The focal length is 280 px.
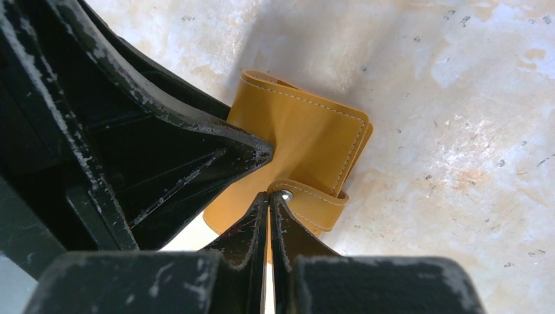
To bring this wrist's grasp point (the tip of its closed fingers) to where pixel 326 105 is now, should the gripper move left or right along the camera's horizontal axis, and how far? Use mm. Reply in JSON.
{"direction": "right", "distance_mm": 27}

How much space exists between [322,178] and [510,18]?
10.4cm

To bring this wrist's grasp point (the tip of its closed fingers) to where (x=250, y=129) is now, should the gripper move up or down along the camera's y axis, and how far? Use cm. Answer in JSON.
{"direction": "up", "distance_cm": 3.6}

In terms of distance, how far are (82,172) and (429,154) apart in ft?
0.474

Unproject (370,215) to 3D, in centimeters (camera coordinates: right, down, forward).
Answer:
(5.3, 3.3, 16.2)

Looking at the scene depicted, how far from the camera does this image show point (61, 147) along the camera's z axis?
0.067m

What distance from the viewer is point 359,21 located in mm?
135

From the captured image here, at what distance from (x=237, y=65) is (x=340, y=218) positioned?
108 mm

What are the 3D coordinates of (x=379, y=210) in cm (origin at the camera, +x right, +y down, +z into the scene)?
(5.7, 2.9, 16.0)

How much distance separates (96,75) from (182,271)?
2.18 inches

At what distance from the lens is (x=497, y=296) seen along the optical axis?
15.0cm

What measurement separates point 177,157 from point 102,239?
0.036 meters

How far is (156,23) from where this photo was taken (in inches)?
6.88

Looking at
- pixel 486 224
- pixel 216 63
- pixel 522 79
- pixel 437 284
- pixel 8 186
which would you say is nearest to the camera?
pixel 437 284

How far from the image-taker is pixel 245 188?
0.164 metres

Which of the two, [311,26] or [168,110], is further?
[311,26]

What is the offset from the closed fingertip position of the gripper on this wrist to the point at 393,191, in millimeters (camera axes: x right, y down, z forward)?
(67, -2, 5)

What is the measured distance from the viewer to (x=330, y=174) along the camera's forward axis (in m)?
0.143

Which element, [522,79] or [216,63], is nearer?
[522,79]

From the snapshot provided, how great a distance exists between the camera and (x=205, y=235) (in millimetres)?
214

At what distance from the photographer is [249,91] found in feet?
0.454

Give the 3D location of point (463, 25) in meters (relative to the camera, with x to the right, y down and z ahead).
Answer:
(0.081, -0.058, 0.122)

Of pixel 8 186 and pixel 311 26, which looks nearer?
pixel 8 186

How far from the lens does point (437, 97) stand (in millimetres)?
133

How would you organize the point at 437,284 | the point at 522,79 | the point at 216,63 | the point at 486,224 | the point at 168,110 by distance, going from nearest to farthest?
the point at 437,284, the point at 168,110, the point at 522,79, the point at 486,224, the point at 216,63

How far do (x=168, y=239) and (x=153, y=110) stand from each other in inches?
2.54

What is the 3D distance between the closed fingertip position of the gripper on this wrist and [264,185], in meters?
0.011
